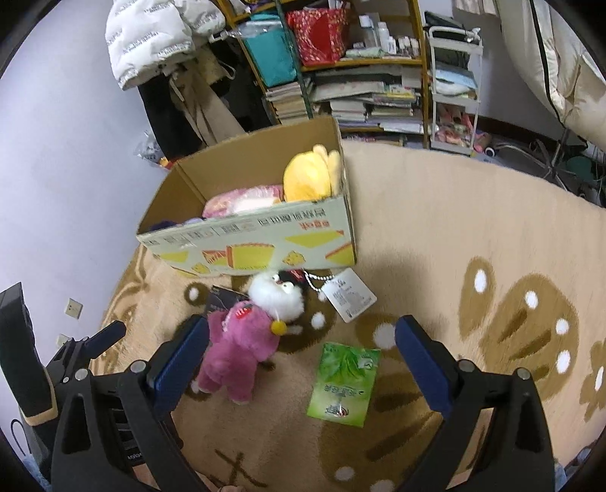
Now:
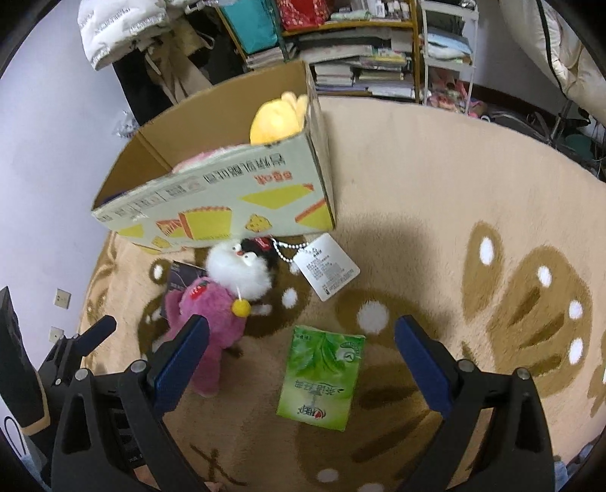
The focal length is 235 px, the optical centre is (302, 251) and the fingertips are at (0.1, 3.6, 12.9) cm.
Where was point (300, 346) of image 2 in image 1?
[330, 357]
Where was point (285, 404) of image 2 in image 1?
[314, 405]
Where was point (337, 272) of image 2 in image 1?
[358, 300]
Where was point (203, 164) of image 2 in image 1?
[255, 208]
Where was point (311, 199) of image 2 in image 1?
[340, 241]
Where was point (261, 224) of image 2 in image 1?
[296, 259]
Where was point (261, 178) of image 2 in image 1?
[304, 225]
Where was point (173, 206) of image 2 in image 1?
[223, 239]
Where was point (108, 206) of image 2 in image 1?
[159, 233]
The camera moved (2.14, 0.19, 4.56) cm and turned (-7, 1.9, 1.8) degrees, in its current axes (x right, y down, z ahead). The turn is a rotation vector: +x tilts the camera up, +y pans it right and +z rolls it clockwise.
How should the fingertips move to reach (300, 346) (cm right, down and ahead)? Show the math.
In image 1: (330, 357)
Lens distortion: too large to triangulate
Depth ≈ 15.8 cm
Right of the camera ≈ -0.1 cm
Down from the camera ≈ 6.8 cm
Offset = (right, down, depth) − fingertips = (-0.1, 6.8, 15.8) − (0.1, 3.6, 12.9) = (-0.2, 3.2, 2.9) cm
Between the fingers? no
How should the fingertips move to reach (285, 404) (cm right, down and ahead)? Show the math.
In image 1: (314, 405)
Lens distortion: too large to triangulate
Depth ≈ 14.6 cm
Right of the camera ≈ -1.3 cm
Down from the camera ≈ 11.3 cm
Offset = (right, down, depth) − fingertips = (-1.3, 11.3, 14.6) − (0.1, 3.6, 12.9) = (-1.4, 7.7, 1.7) cm
Between the fingers? no
